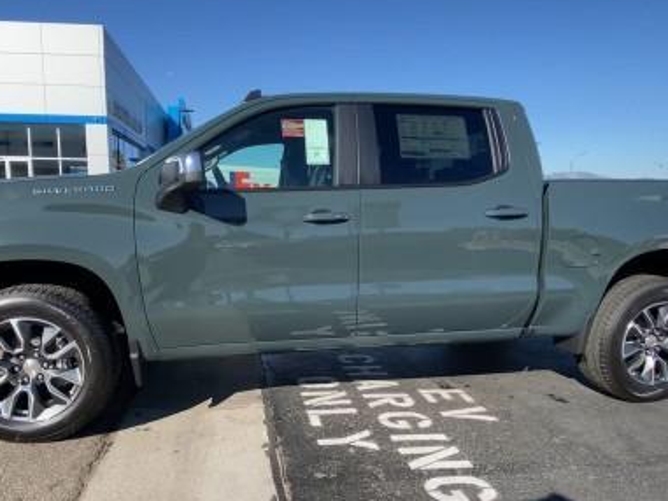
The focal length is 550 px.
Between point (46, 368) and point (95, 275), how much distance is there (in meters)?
0.56

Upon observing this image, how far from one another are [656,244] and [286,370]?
2.62 m

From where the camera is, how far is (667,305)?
3837 mm

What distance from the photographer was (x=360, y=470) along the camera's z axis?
9.11 ft

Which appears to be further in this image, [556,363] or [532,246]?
[556,363]

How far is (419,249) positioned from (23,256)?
218 cm

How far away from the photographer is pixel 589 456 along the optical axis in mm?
3096

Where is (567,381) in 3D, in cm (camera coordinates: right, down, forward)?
(172, 98, 433)

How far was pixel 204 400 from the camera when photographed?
11.8ft

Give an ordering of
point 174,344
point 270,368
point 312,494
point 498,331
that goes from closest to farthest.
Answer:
point 312,494
point 174,344
point 498,331
point 270,368

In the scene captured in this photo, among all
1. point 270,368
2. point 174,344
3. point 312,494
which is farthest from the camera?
point 270,368

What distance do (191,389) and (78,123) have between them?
20.5 m

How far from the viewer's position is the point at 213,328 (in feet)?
9.94

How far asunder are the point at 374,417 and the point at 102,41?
21850 mm

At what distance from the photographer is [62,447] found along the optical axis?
2.85m

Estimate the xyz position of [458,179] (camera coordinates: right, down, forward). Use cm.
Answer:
(74, -43, 344)

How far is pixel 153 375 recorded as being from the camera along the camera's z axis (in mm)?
4034

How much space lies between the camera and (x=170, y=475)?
2.64 metres

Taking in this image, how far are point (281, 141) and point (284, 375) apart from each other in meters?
1.80

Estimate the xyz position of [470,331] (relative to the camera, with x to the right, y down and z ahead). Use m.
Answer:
(0.83, 0.51, 3.52)

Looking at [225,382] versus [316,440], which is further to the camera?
[225,382]

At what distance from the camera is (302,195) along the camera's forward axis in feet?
10.2

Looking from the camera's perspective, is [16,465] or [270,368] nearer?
[16,465]
